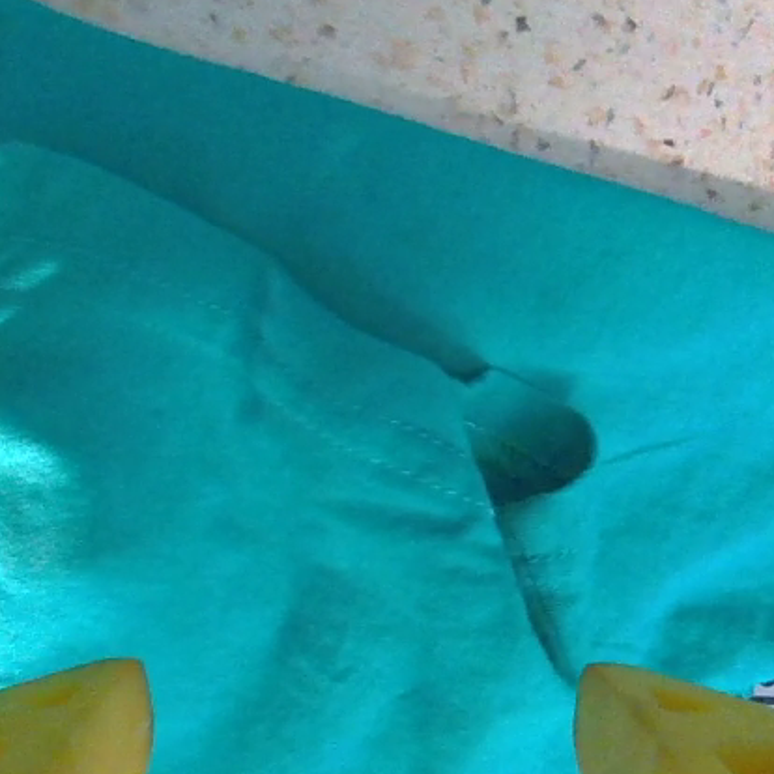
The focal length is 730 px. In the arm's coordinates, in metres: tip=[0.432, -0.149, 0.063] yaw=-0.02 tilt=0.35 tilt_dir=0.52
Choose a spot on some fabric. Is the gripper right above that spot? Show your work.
Fabric: pixel (358, 417)
Going straight down, the gripper lands at: (282, 534)
Offset right in the picture ≈ 0.014 m
Offset up in the picture ≈ 0.024 m
Picture right, in the arm's axes = (cos(yaw), sin(yaw)) = (cos(-0.02), sin(-0.02)) = (1.000, -0.020)
Picture up, in the arm's axes = (-sin(yaw), cos(yaw)) = (0.020, 1.000)
Move = offset right * picture right + offset up * picture up = 0.014 * (1.000, -0.020) + 0.024 * (0.020, 1.000) = (0.014, 0.024) m
Target = tip + move = (0.432, -0.149) + (0.014, 0.024) = (0.446, -0.125) m
Distance to move = sqrt(0.014^2 + 0.024^2) = 0.028 m
Lined up (within 0.02 m)? 0.028 >= 0.02, so no
